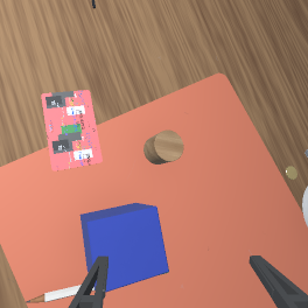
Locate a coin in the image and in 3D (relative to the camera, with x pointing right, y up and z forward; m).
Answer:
[291, 173], at (0.187, -0.024, 0.359)

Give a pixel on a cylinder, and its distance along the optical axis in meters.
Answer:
[164,147], 0.250 meters

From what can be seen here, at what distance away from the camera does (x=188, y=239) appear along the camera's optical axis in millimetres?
284

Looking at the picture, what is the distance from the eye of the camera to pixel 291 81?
39.4 centimetres

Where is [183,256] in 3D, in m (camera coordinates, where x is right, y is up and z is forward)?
(0.030, -0.111, 0.279)

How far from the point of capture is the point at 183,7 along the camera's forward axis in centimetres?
33.5

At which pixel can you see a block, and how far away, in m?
(125, 243), 0.195 m

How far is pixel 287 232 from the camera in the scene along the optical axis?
0.341 metres

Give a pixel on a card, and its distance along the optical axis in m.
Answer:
(71,130), 0.247 m

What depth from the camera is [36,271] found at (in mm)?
219

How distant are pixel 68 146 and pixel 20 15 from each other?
0.164 m

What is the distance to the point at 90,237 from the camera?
0.184 meters

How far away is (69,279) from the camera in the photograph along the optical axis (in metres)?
0.229

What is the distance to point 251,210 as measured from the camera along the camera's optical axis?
324mm

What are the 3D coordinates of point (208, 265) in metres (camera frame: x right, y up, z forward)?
(0.058, -0.124, 0.289)
